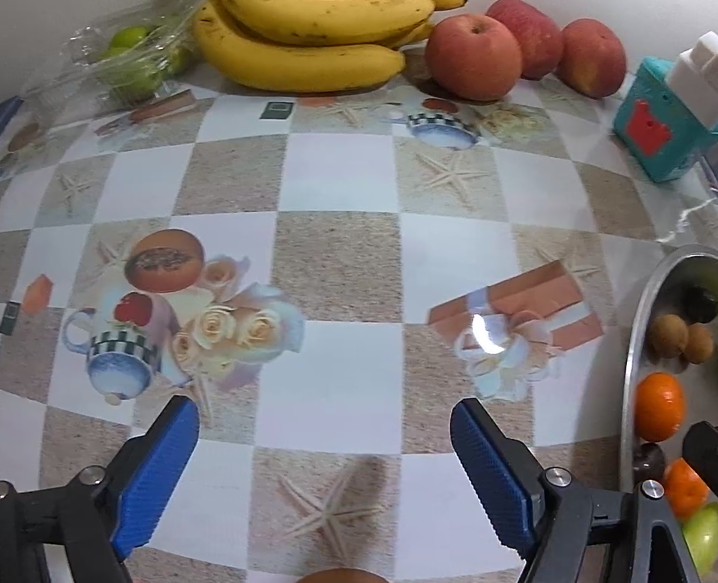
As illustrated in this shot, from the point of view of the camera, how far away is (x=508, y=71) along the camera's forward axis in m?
0.209

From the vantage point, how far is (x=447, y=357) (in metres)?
0.168

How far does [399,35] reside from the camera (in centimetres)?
22.4

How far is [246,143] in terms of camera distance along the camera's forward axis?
0.707 ft

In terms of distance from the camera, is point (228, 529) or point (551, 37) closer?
point (228, 529)

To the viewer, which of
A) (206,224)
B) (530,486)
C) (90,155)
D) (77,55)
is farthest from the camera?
(77,55)

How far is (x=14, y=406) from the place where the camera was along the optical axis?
5.66 inches

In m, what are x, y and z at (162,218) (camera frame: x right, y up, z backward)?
(-0.116, 0.045, -0.194)

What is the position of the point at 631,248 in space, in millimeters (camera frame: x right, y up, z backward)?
(183, 29, -196)

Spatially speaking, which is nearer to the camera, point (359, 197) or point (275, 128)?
point (359, 197)

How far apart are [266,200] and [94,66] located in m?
0.199

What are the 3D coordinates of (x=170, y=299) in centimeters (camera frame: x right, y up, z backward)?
(-9.9, -0.4, -17.6)

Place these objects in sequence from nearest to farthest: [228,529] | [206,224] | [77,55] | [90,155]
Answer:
[228,529]
[206,224]
[90,155]
[77,55]

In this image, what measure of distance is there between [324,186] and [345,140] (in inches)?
1.57

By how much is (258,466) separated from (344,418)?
45mm

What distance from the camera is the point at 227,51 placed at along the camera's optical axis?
0.216 metres

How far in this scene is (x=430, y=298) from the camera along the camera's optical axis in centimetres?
17.8

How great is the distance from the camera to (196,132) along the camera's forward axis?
0.729 feet

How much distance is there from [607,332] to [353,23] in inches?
9.73

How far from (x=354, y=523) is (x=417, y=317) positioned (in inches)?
3.92

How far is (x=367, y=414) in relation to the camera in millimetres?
157

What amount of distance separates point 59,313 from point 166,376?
3.65 inches

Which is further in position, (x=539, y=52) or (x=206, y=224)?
(x=539, y=52)
